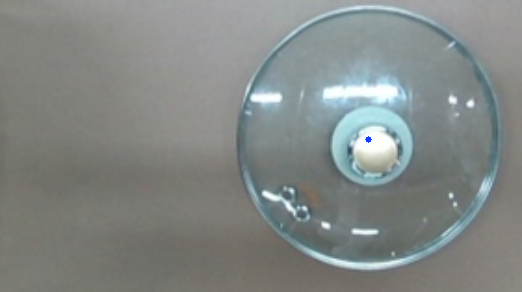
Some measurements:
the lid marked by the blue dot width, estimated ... 24cm.
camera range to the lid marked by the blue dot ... 57cm.
